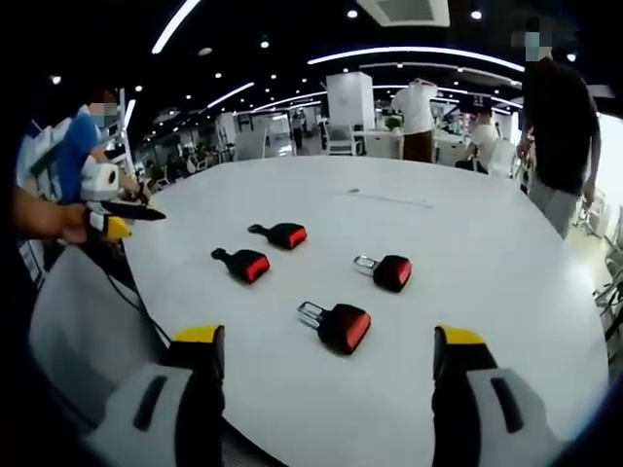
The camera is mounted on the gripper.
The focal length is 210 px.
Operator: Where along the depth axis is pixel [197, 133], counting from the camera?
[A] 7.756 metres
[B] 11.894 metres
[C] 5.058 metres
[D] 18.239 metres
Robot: [C]
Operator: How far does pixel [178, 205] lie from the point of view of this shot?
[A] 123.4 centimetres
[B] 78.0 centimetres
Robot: [B]
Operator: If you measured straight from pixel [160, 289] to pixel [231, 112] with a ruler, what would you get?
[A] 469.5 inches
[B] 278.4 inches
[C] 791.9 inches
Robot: [B]
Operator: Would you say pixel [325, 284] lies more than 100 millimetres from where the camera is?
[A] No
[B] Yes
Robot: [B]
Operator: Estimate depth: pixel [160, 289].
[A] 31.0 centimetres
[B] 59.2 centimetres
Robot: [A]
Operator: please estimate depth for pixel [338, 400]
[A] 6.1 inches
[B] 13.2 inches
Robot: [A]
